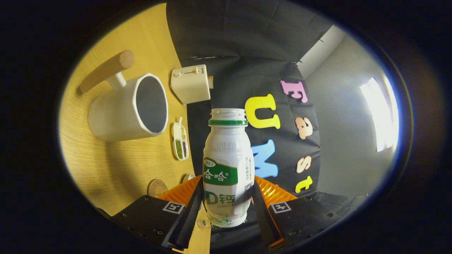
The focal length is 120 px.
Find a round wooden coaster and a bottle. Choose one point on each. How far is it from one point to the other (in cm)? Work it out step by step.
Round wooden coaster: at (157, 188), depth ≈ 23.0 cm
Bottle: at (228, 161), depth ≈ 10.2 cm
Difference across the image ≈ 23.7 cm
Depth difference = 23.0 − 10.2 = 12.8 cm
Straight-line distance = √(difference across the image² + depth difference²) = √(23.7² + 12.8²) = 26.9 cm
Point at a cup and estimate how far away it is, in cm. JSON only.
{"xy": [134, 124], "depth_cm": 10.0}
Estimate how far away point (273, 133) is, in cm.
92.7
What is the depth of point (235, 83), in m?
0.932
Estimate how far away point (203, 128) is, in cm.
84.0
